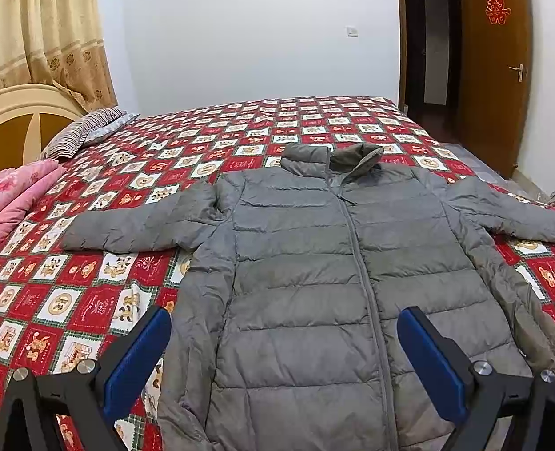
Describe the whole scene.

A grey quilted jacket lies spread out with its sleeves extended on a bed with a red, white and green checked cover. Pillows and folded fabric sit along the left side near a wooden headboard, and a brown door stands open at the back right. Two dark gripper fingers with blue parts reach in from the bottom corners.

distance the red checked quilt near 58,292 and the striped pillow near 81,137

1123 mm

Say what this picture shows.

A robot gripper's view of a grey puffer jacket laid out on a bed in a bedroom.

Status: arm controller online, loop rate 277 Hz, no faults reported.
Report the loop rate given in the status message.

277 Hz

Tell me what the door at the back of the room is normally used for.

It is used to close off or give access to a room.

